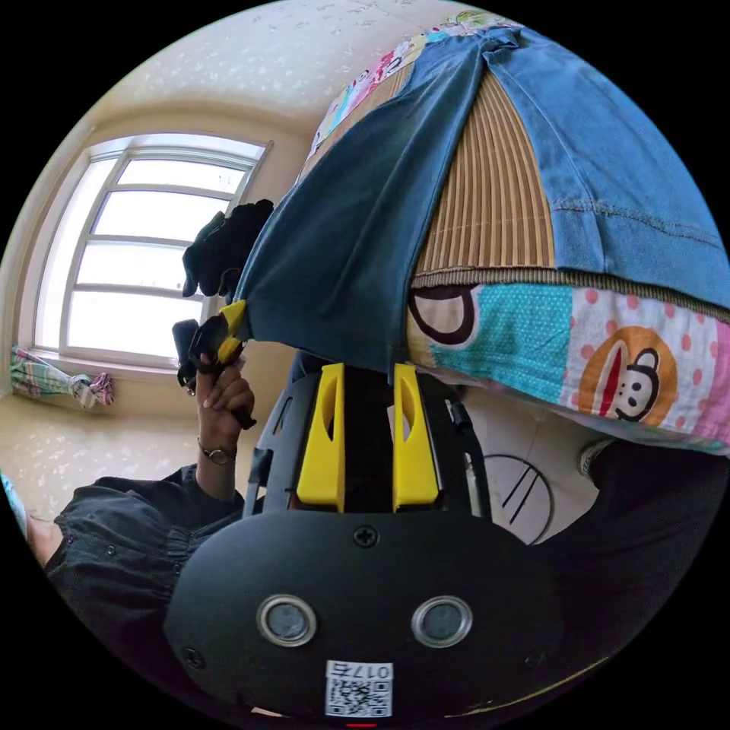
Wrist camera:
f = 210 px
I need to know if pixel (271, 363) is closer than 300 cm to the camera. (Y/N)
Y
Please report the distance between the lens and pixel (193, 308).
125.1 cm
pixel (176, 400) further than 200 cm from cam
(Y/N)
N
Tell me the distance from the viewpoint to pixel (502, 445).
60.6 cm
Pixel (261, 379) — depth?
141.3 cm
